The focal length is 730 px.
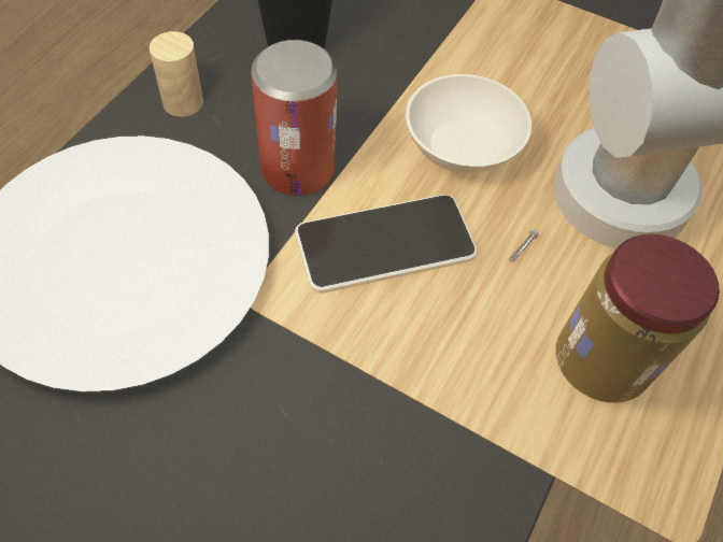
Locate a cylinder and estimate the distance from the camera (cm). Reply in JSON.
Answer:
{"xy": [176, 73], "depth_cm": 64.7}

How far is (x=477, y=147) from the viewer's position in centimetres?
68.0

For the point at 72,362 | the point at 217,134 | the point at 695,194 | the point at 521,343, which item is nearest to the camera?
the point at 72,362

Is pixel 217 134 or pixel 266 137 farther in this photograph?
pixel 217 134

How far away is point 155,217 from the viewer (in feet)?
2.03

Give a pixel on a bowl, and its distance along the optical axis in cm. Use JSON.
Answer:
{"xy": [467, 123], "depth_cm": 69.6}

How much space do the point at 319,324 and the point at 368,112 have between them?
0.24 meters

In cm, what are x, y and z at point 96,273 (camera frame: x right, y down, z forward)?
(-21.5, 0.2, 58.7)

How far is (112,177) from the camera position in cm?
63.5

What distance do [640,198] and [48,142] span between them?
4.485 ft

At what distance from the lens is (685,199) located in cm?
61.9

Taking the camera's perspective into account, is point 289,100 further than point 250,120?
No

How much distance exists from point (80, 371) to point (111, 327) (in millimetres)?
46

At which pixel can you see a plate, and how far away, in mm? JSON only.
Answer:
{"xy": [113, 264], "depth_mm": 593}

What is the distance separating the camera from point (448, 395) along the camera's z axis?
21.71 inches

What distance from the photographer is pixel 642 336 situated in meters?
0.47

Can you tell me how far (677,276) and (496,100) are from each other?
279mm

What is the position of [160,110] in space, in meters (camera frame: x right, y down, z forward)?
(-0.191, -0.153, 0.694)

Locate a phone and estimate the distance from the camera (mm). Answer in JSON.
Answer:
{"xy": [384, 243], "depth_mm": 612}

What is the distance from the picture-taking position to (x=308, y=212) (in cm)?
63.8

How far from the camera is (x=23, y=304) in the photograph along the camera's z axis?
56.5 centimetres
